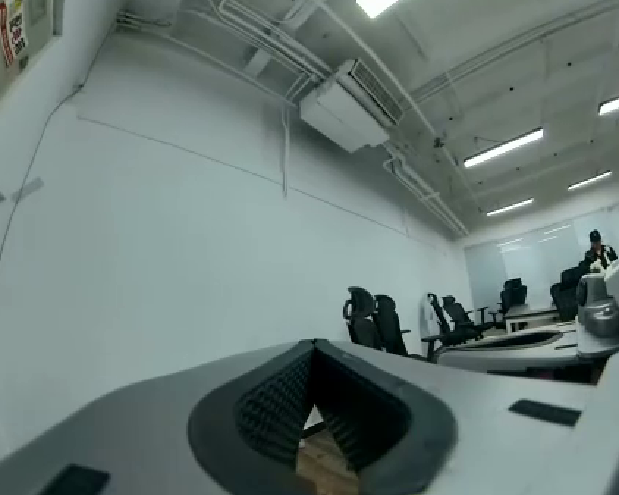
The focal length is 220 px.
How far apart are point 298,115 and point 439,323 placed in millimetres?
3295

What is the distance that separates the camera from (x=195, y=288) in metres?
1.16

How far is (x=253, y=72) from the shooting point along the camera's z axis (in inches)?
64.04

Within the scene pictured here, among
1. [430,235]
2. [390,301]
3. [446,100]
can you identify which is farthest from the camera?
[430,235]

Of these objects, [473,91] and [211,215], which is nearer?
[211,215]

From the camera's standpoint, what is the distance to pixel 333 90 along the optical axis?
1.58 meters

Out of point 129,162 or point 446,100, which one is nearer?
point 129,162

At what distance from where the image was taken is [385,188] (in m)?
3.07

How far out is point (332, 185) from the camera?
221.6 centimetres

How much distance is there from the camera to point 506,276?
4282 millimetres

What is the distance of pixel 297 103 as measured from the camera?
1958mm

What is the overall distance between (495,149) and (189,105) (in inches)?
128.46

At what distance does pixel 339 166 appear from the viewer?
94.70 inches

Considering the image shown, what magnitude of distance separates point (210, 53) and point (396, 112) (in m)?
1.80

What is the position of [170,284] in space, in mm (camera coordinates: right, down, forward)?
(-739, 202, 1070)

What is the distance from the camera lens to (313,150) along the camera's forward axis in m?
2.15

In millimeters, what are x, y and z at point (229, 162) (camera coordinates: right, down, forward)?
(-572, -607, 1468)

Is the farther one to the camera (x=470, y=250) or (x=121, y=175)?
(x=470, y=250)

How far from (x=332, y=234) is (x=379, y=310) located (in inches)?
31.95

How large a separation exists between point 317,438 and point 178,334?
1228mm

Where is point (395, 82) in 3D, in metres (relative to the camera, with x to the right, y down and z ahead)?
(0.751, -1.423, 1.579)

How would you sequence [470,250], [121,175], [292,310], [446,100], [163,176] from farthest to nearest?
[470,250], [446,100], [292,310], [163,176], [121,175]

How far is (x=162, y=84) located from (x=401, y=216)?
3256 mm
